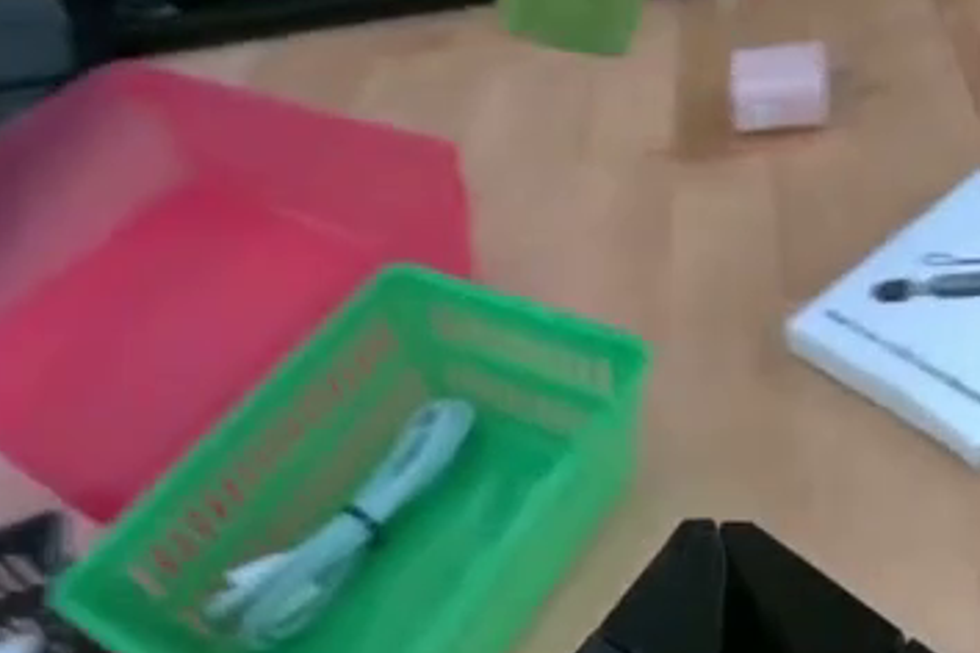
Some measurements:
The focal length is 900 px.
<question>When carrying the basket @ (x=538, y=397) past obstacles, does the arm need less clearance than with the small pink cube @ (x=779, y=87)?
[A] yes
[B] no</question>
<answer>B</answer>
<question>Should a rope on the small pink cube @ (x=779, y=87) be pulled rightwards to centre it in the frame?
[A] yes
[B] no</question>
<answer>B</answer>
